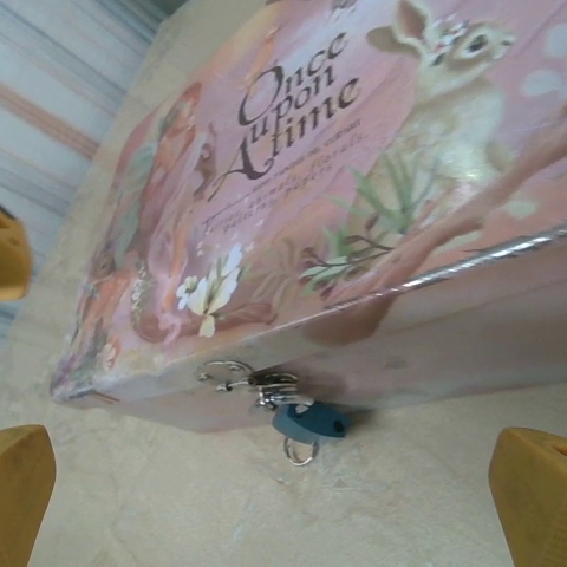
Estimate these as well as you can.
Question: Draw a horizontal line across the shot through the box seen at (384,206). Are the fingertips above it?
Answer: No.

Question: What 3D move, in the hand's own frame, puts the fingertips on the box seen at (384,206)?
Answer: Move the gripper 1.0 inches to the right, 1.5 inches up and 1.5 inches forward.

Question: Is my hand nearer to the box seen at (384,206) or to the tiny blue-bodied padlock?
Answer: The box sits closer.

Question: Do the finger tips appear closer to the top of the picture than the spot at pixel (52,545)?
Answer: Yes.

